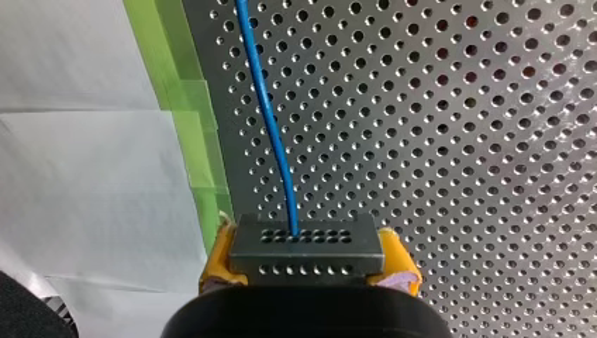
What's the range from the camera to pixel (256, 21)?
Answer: 331 millimeters
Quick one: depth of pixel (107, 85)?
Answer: 389 millimeters
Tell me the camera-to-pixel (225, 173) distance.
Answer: 410 millimeters
